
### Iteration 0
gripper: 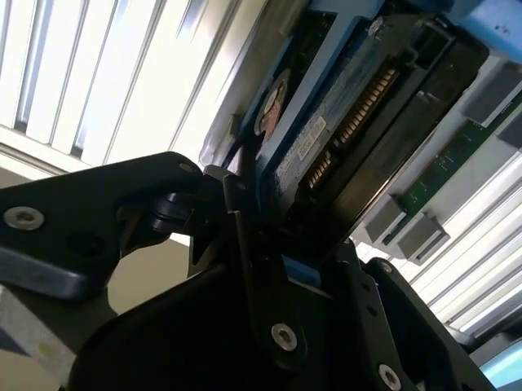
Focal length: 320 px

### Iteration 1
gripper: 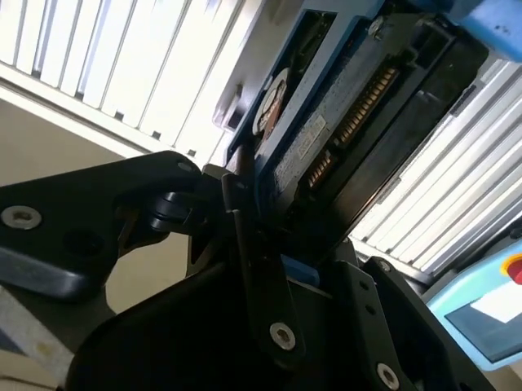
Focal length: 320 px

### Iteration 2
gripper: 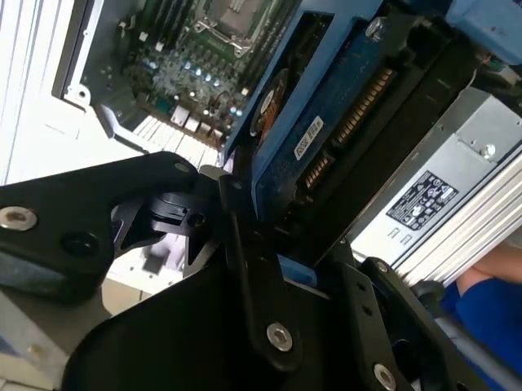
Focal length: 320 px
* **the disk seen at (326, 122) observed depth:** 10 cm
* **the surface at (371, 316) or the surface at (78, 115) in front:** the surface at (371, 316)
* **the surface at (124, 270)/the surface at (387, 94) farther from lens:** the surface at (124, 270)
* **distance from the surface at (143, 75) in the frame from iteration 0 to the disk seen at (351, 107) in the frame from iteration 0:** 17 cm
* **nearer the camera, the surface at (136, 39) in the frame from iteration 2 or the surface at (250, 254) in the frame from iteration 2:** the surface at (250, 254) in the frame from iteration 2
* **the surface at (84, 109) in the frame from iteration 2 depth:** 29 cm
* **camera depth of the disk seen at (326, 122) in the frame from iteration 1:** 10 cm
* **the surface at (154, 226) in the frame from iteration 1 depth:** 10 cm
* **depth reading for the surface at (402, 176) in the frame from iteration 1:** 36 cm
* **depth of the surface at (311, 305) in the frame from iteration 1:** 9 cm
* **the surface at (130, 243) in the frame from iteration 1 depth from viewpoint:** 9 cm
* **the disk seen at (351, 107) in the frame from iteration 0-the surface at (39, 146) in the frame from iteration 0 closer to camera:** the disk seen at (351, 107) in the frame from iteration 0
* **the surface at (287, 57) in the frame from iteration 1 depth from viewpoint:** 17 cm
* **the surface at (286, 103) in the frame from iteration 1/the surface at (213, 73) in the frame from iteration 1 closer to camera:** the surface at (286, 103) in the frame from iteration 1
